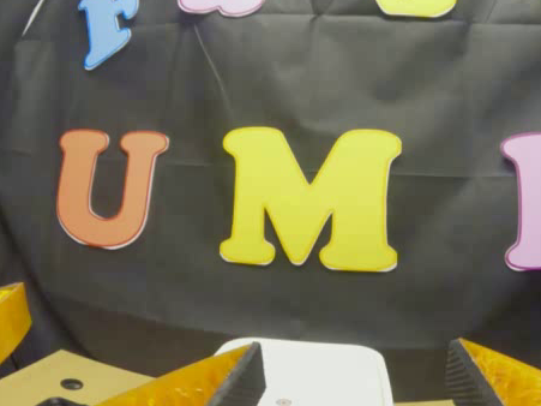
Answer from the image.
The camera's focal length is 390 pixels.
Which is at less depth: point [336, 286] or point [96, 199]? Tell me briefly.
Should be point [336, 286].
Is it more than 50 centimetres from the camera to point [241, 303]? Yes or no?
yes
What's the camera depth reading for point [406, 405] in cm? Tell me briefly.
I'd estimate 66.6 centimetres.
How far is point [96, 199] away from point [336, 286] in cm? Tell me briefly.
Somewhere around 57.0 centimetres.
Measure the straight-line distance from point [227, 199] to point [241, 303]. I need it in cm. Tell me briefly.
I get 22.9 centimetres.
What is the depth value of point [227, 199] in cm? Tell me briefly.
Its depth is about 75.4 centimetres.
